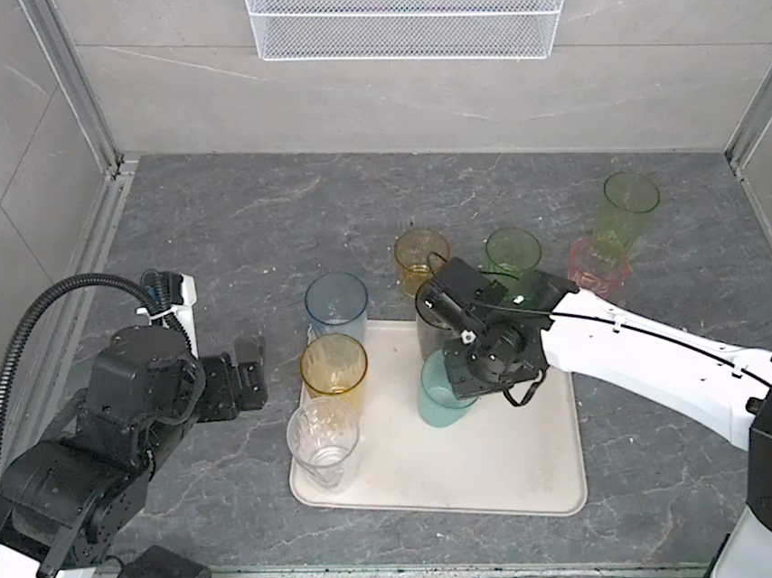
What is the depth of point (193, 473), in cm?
86.7
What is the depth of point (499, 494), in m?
0.845
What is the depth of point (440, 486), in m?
0.845
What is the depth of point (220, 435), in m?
0.895
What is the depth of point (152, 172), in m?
1.212
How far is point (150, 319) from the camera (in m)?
0.576
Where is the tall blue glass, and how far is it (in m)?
(337, 294), 0.874 m
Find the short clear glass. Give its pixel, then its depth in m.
(322, 447), 0.878 m
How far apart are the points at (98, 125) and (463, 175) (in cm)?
66.8
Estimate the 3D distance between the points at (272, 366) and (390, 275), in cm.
23.5
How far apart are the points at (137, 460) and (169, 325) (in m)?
0.122
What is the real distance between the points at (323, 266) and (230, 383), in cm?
47.4
